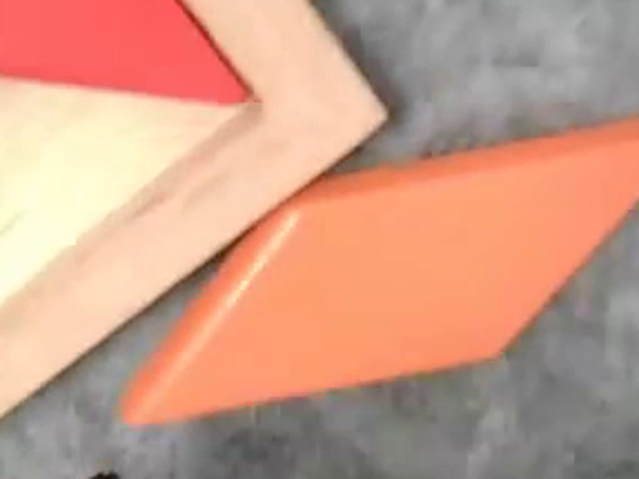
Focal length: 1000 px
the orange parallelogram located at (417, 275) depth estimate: 0.126 m
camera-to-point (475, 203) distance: 0.123 m
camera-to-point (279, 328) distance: 0.124 m
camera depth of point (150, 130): 0.122 m
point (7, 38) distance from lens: 0.108 m
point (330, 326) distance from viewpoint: 0.126 m
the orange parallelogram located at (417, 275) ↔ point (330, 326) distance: 0.012 m
